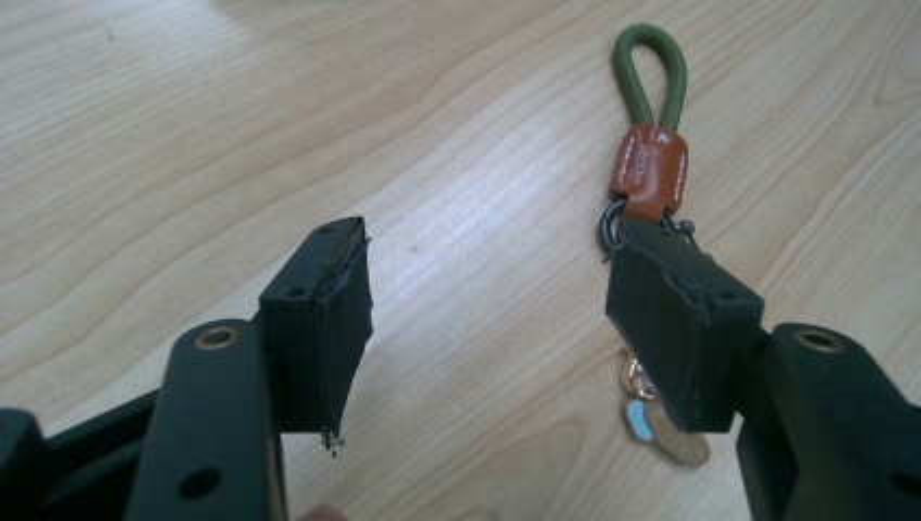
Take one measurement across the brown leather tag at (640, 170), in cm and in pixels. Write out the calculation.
Physical size ≈ 2.5 cm
Opposite edges: (615, 164), (682, 181)
Size in the image = √((682 − 615)² + (181 − 164)²) = 69 px
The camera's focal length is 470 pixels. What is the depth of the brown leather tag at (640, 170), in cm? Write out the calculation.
Depth = focal length × physical size / size in the image = 470 × 2.5 / 69 = 17.0 cm
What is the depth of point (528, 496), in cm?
13.4
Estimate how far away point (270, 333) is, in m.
0.077
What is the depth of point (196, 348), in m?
0.071
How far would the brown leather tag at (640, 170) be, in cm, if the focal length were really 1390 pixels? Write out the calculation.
Depth = focal length × physical size / size in the image = 1390 × 2.5 / 69 = 50.4 cm
